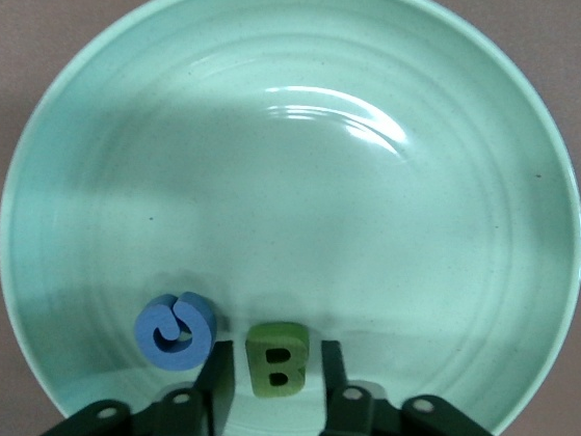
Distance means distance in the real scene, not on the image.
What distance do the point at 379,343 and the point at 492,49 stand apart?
11.4 cm

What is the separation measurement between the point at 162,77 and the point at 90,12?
0.035 m

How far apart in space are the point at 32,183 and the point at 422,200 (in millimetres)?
136

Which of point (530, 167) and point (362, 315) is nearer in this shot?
point (530, 167)

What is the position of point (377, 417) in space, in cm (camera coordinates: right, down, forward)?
(2.4, 5.6, 11.1)

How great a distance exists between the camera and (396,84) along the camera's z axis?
0.455 feet

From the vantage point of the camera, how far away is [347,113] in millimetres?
143

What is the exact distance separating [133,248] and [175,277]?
0.019 meters

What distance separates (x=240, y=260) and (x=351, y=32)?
9.1cm

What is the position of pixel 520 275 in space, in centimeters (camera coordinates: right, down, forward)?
(8.6, 2.2, 14.8)

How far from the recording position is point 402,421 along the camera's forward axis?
10.7cm

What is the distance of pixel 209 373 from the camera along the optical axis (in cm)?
13.3

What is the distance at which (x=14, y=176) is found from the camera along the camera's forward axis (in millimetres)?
130

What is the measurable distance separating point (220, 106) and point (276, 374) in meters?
0.104

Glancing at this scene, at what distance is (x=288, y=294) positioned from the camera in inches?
6.31

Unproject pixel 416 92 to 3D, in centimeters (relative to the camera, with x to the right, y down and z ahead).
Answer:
(4.4, -4.4, 13.9)

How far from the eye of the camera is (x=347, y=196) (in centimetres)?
15.1

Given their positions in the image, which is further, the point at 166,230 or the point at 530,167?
the point at 166,230

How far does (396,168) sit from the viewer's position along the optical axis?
0.485ft

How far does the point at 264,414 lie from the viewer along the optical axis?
6.72 inches
